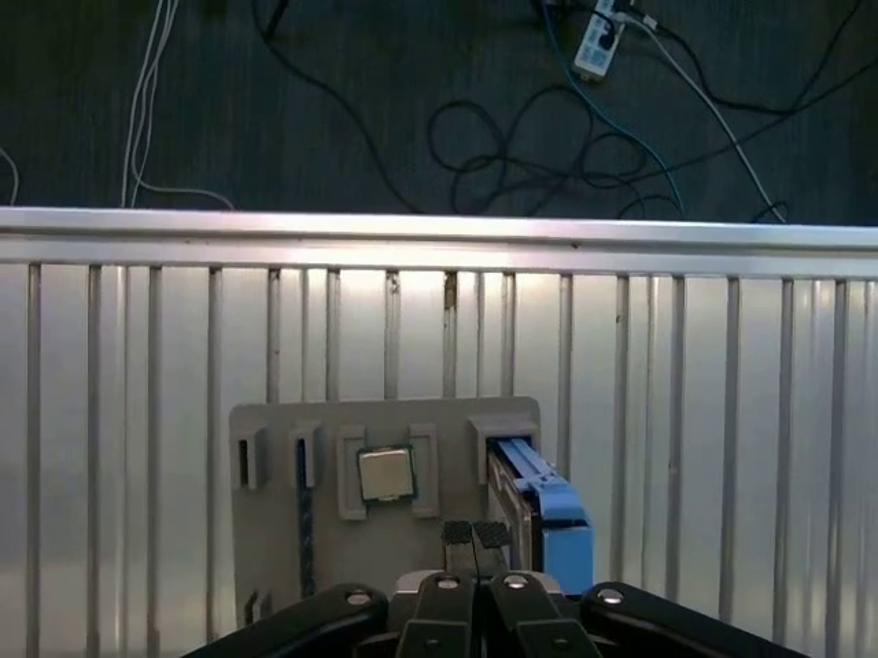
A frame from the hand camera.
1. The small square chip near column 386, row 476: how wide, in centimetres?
3.3 cm
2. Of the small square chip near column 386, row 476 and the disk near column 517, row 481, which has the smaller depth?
the disk
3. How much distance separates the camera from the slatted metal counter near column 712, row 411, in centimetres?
38.0 cm
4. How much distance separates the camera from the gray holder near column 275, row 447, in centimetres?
35.8 cm
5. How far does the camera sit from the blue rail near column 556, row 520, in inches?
8.5 in
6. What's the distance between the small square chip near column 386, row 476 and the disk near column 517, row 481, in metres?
0.127 m
